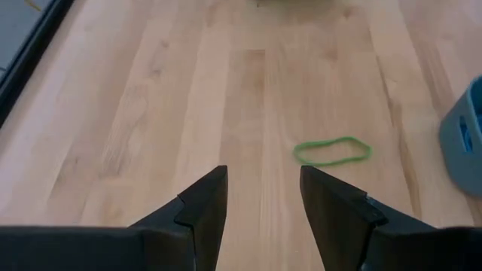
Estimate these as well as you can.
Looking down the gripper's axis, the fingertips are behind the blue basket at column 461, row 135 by 101 millimeters.
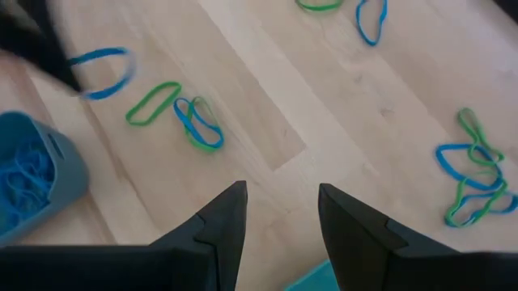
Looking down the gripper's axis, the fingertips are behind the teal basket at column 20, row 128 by 173 millimeters.
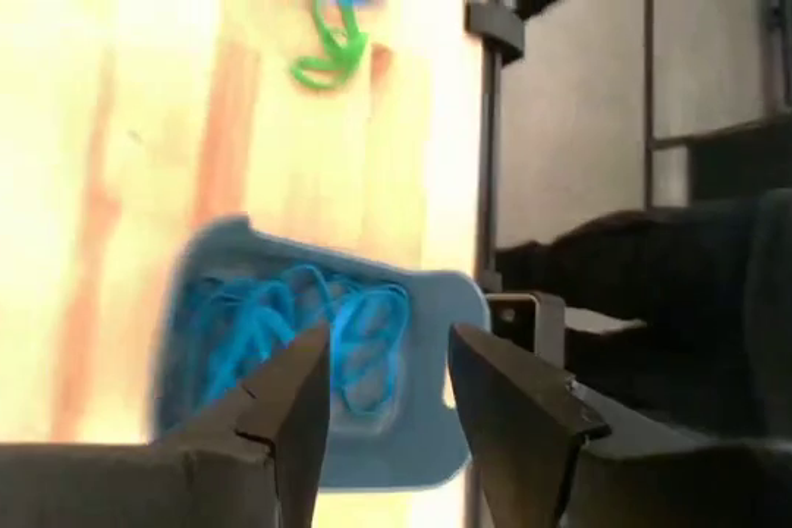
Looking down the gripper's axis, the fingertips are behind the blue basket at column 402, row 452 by 102 millimeters.
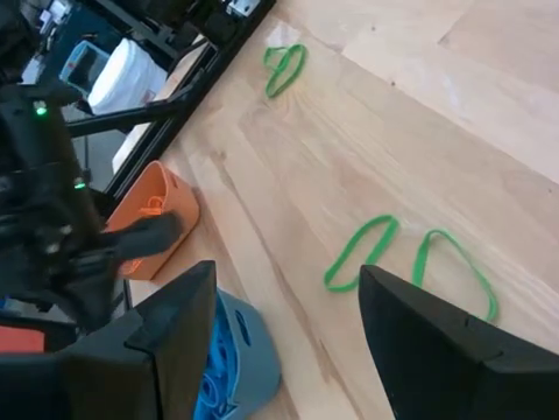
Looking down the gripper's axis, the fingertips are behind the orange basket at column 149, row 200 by 400 millimeters.
